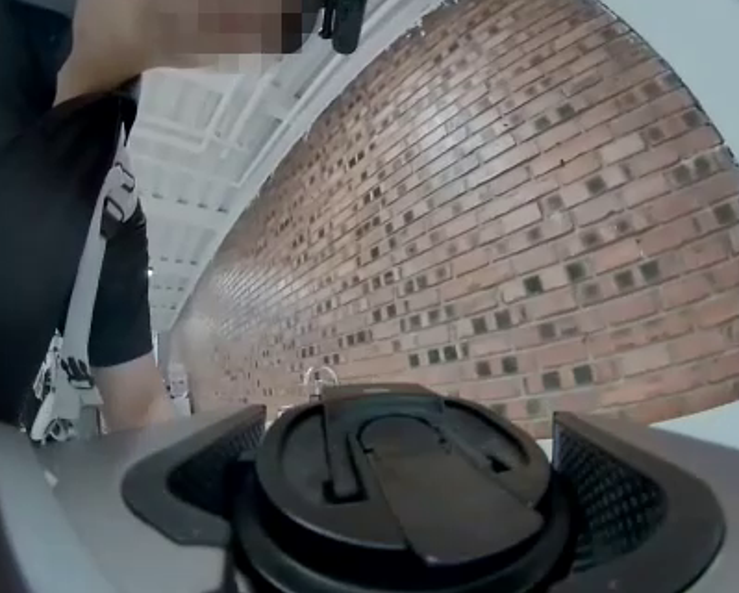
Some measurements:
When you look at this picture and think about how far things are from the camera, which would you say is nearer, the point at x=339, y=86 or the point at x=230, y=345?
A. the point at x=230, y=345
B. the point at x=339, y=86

B

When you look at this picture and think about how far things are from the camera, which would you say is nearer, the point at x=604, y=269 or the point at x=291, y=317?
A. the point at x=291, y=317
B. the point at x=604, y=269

B

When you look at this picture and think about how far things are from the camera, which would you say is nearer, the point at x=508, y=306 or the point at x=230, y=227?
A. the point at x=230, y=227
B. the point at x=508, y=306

B

